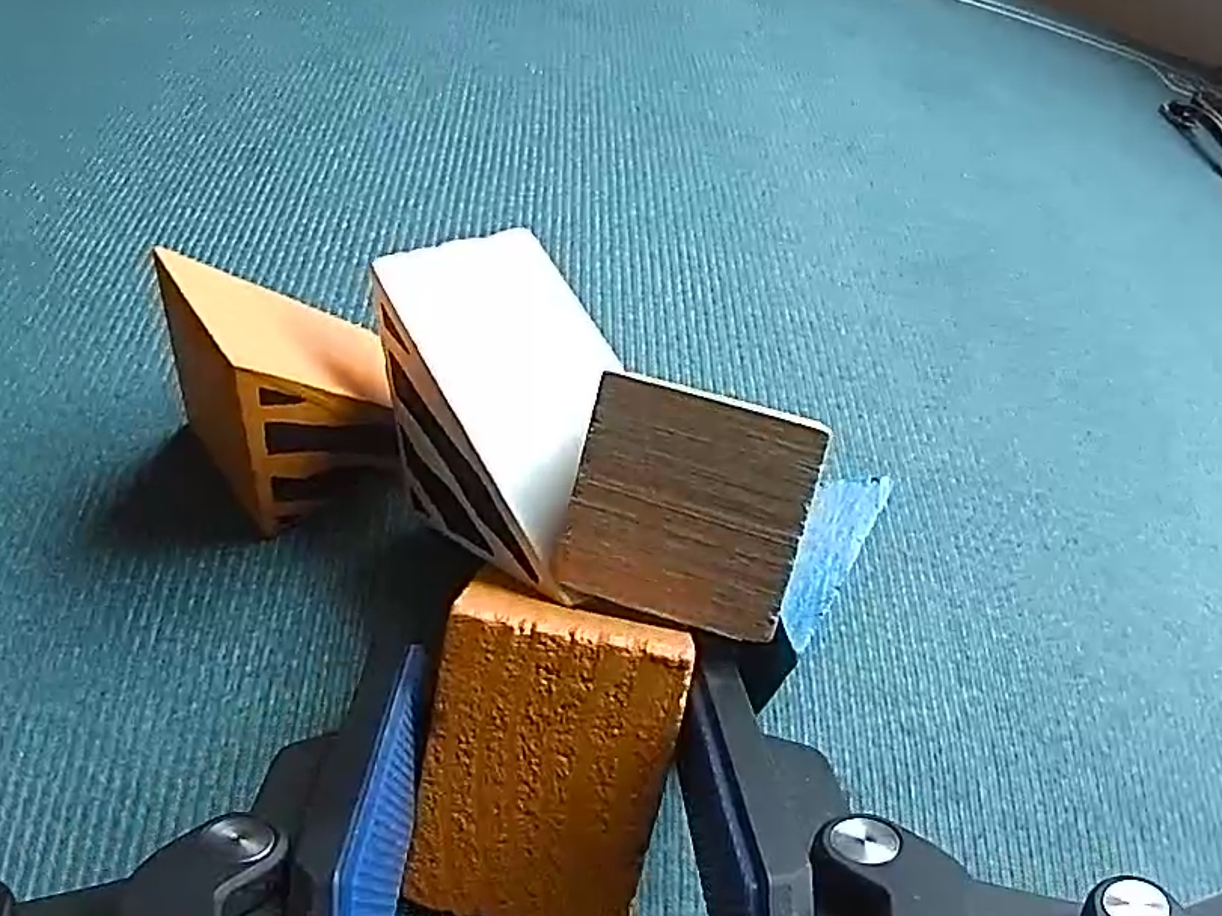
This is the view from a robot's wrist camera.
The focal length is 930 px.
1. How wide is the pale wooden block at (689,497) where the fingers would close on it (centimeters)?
2.8 centimeters
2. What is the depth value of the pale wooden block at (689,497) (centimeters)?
11.0 centimeters
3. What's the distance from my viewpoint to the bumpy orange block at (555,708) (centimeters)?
10.6 centimeters
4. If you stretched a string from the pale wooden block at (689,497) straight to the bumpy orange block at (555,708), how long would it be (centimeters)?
3.0 centimeters
